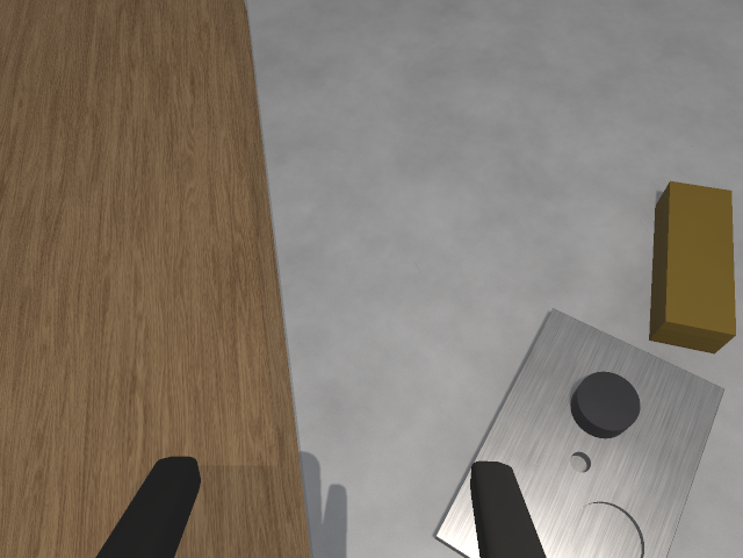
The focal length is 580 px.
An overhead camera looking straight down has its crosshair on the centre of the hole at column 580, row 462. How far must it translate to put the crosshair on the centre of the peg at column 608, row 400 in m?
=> 0.038
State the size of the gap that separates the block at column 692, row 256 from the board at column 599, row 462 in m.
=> 0.017
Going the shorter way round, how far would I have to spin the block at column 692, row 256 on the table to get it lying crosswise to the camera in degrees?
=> 75
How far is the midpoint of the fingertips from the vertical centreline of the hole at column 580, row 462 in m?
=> 0.135
